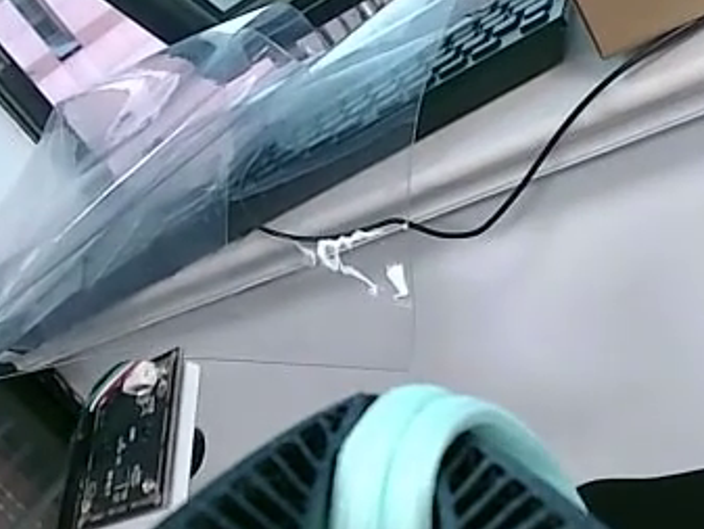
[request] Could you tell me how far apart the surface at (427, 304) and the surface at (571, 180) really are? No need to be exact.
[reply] 11 centimeters
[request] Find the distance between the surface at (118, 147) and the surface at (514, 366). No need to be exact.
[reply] 32 centimeters
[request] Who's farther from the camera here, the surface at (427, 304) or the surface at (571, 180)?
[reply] The surface at (427, 304)
